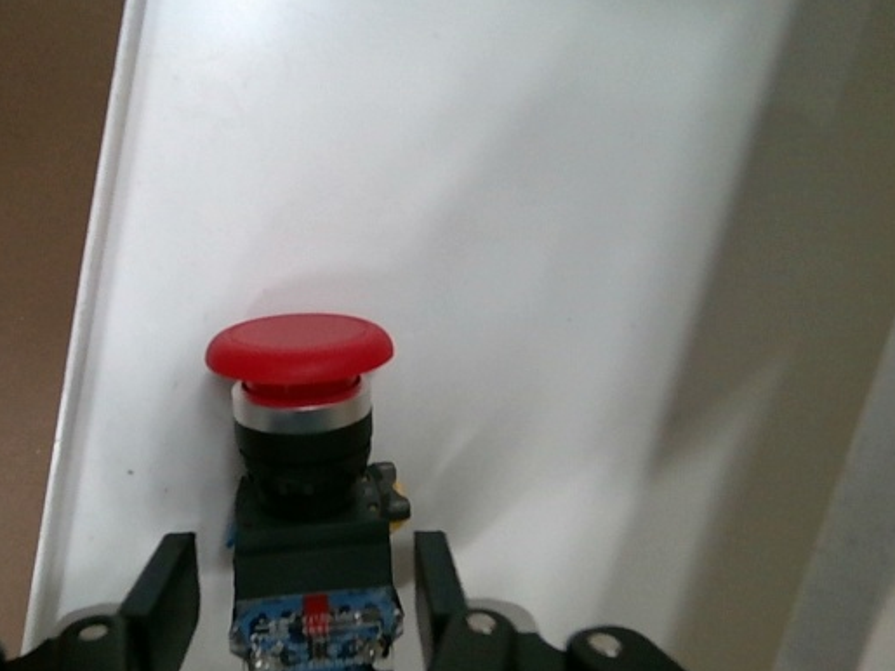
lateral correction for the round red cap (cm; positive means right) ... 0.2
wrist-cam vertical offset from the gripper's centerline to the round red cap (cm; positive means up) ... 5.6
